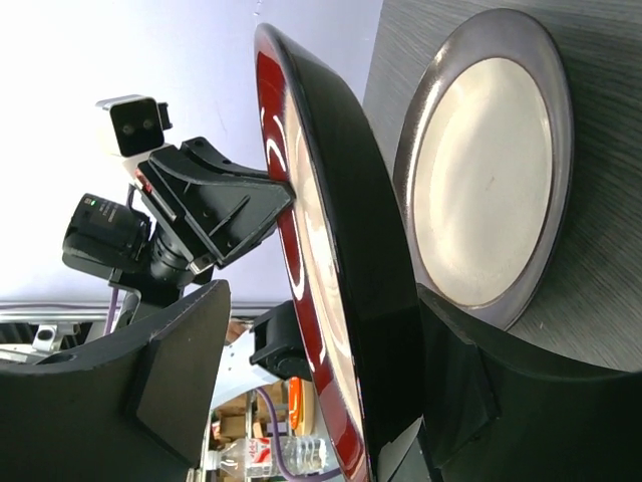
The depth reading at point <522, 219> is 238 mm.
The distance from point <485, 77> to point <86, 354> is 283 mm.
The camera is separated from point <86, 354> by 75 mm.
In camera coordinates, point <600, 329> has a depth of 193 mm.
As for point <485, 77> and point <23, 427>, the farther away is point <485, 77>.
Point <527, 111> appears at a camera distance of 230 mm.
